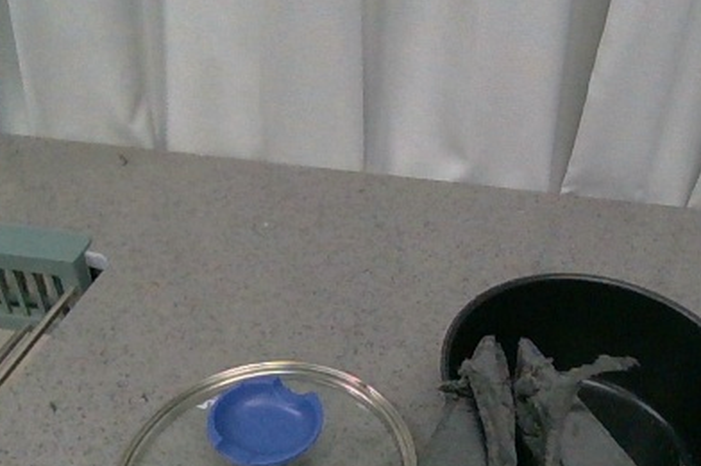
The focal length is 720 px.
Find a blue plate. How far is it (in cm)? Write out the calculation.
Position in the image: (265, 425)
Opposite edges: (208, 423), (322, 423)
Size in the image = 322 - 208 = 114 px
Real size ≈ 6.0 cm
Distance from the camera = focal length * real size / size in the image = 720 * 6.0 / 114 = 37.9 cm
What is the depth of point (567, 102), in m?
0.656
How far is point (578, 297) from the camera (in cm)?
44.4
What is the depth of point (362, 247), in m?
0.611
